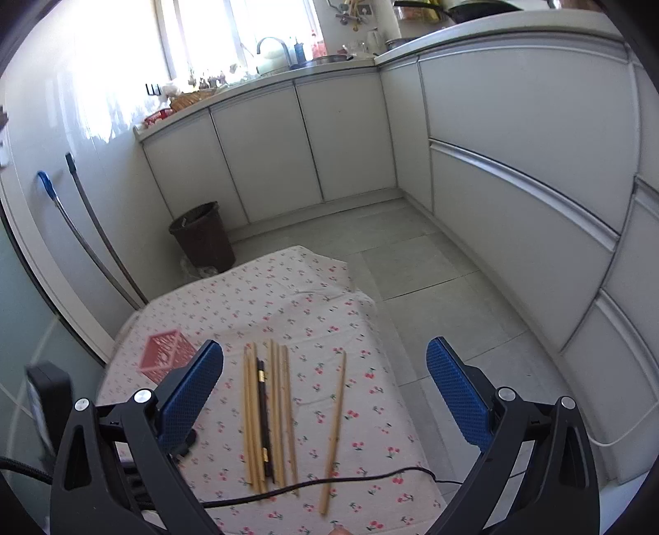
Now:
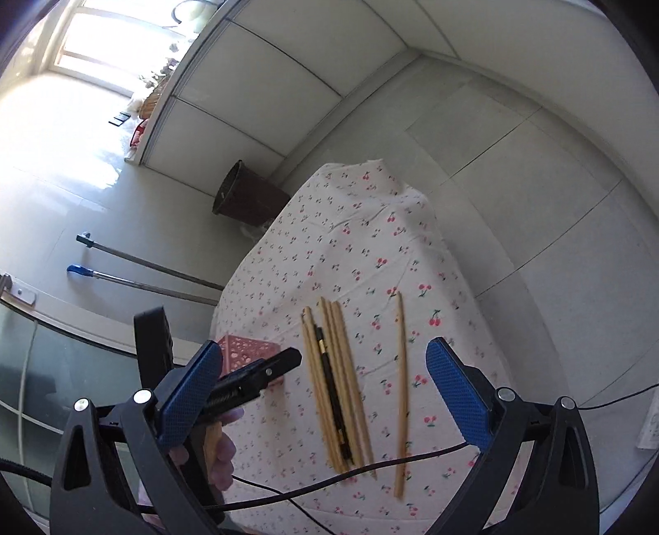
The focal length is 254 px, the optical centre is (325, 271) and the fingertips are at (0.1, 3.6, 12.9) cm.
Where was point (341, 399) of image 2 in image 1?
[271, 421]
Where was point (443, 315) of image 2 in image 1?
[376, 373]
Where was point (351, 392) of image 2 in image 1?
[283, 417]
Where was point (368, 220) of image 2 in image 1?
[329, 298]
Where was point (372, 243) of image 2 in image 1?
[329, 314]
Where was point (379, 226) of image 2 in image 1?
[337, 305]
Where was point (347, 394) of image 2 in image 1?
[279, 418]
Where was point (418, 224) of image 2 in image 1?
[365, 314]
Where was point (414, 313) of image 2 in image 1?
[354, 367]
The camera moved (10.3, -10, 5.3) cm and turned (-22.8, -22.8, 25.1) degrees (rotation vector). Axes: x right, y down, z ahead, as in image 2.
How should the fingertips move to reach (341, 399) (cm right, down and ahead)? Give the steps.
Match in image 1: (271, 421)
Lens distortion: too large to triangulate
Estimated depth ~ 29.2 cm
Right of the camera ~ 2.0 cm
Down from the camera ~ 16.1 cm
From the fingertips = (right, down, depth) - fingertips = (2.0, 16.1, 29.2) - (0.1, 3.6, 12.9) = (1.9, 12.5, 16.3) cm
If I closed now, would that point be between the fingertips? no
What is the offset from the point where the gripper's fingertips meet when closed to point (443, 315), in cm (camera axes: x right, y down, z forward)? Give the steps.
Match in image 1: (376, 373)
Lens distortion: small
With the camera's turn undone = (376, 373) rotated by (22.8, 22.8, -25.1) degrees = (512, 219)
Shift in y = 219 - 315 = -96 px
Pixels from centre = 219 - 271 = -52 px
Depth = (focal length * move down - pixels from centre * move ahead) / shift = (254 * (-10) - (-52) * 5.3) / (-96) = (-2540 - (-275.6)) / (-96) = -2264.4 / (-96) = 23.6 cm
Right of the camera ~ 12.1 cm
Down from the camera ~ 4.5 cm
From the fingertips = (right, down, depth) - fingertips = (12.1, 4.5, 23.6) - (0.1, 3.6, 12.9) = (12.0, 0.9, 10.7) cm
If I closed now, would that point be between the fingertips? no
